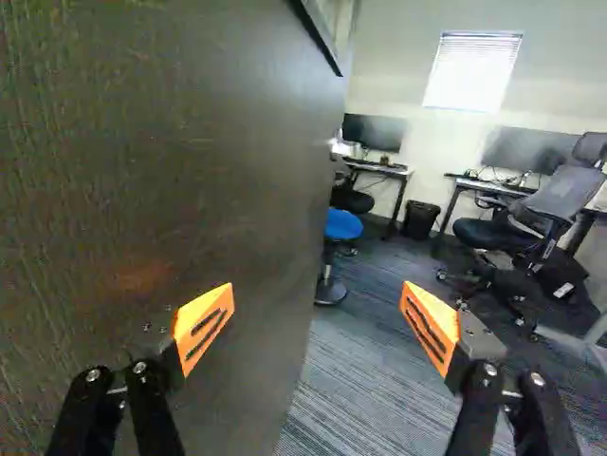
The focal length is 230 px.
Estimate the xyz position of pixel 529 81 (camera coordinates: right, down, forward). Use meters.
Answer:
(2.029, -1.454, 2.022)

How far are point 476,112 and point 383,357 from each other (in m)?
2.57

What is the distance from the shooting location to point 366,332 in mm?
1314

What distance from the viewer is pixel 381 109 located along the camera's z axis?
2699 millimetres

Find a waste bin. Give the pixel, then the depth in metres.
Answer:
(420, 220), 2.661 metres

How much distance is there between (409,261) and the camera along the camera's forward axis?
215.7 cm

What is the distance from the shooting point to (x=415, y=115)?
8.366 feet

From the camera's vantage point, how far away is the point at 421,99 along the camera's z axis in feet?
8.13

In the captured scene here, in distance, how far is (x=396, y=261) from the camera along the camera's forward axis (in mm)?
2129

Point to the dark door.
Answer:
(180, 162)

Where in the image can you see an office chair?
(540,209)

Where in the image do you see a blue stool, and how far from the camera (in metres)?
(343, 226), 1.280 metres

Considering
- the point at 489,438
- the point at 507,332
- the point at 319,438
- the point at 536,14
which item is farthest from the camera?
the point at 536,14

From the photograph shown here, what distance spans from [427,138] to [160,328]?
3.06 metres

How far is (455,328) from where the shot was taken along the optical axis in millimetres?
125

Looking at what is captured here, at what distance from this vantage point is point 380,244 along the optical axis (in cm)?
244.0

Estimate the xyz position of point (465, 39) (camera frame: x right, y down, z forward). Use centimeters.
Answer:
(151.3, -195.0, 216.1)

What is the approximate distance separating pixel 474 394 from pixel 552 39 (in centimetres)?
327.1

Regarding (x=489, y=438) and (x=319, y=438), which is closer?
(x=489, y=438)

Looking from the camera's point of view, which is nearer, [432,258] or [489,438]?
[489,438]

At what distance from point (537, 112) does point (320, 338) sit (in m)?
2.83
